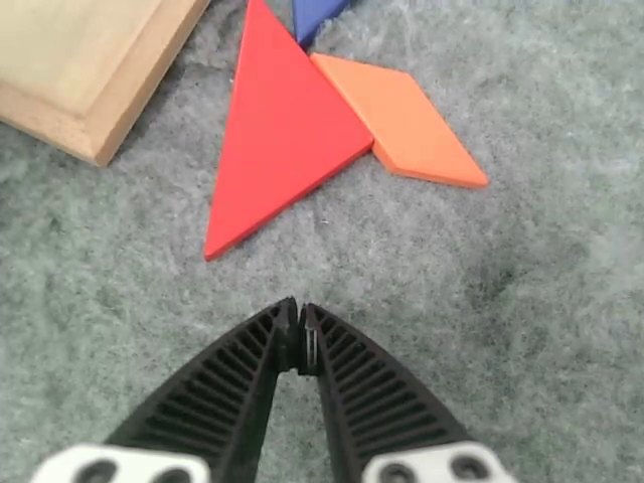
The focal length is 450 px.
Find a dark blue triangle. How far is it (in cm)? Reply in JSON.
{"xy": [314, 14], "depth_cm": 16.0}
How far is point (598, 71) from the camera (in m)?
0.184
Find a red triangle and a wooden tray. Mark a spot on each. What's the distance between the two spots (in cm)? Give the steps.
Red triangle: at (294, 133), depth ≈ 14.9 cm
Wooden tray: at (84, 62), depth ≈ 14.9 cm
Offset in the image plane ≈ 7.3 cm
Depth offset = 14.9 − 14.9 = 0.0 cm
Distance = √(offset in the image plane² + depth offset²) = √(7.3² + 0.0²) = 7.3 cm
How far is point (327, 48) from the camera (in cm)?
16.4
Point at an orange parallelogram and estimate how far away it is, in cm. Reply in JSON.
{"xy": [417, 145], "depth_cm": 15.7}
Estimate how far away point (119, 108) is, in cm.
14.1
